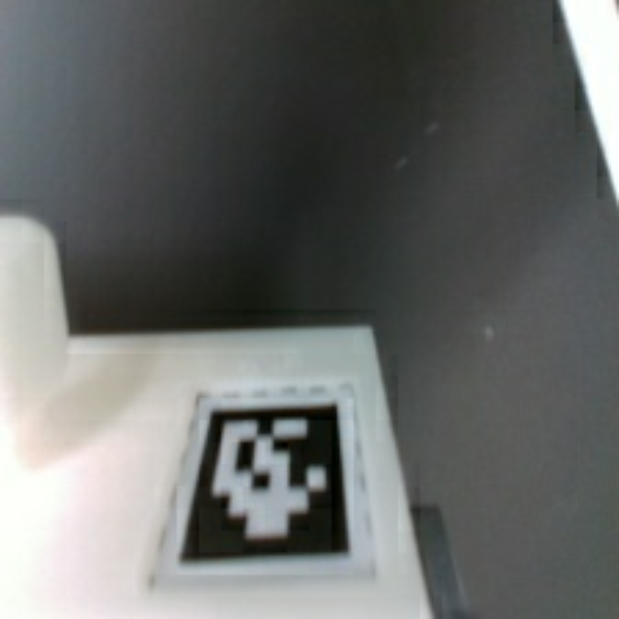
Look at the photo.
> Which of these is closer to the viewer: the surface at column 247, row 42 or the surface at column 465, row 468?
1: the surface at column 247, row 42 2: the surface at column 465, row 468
1: the surface at column 247, row 42
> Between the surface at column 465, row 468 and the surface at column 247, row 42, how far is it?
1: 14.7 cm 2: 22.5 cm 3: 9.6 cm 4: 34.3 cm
3: 9.6 cm
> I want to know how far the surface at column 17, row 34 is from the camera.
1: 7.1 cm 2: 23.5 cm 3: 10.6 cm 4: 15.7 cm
3: 10.6 cm
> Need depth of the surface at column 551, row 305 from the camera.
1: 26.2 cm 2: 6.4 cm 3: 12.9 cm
3: 12.9 cm
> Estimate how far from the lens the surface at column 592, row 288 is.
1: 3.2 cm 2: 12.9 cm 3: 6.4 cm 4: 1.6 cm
2: 12.9 cm
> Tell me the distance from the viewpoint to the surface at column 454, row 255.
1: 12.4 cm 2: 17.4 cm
1: 12.4 cm
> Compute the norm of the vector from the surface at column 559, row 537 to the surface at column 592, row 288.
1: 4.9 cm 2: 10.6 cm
1: 4.9 cm
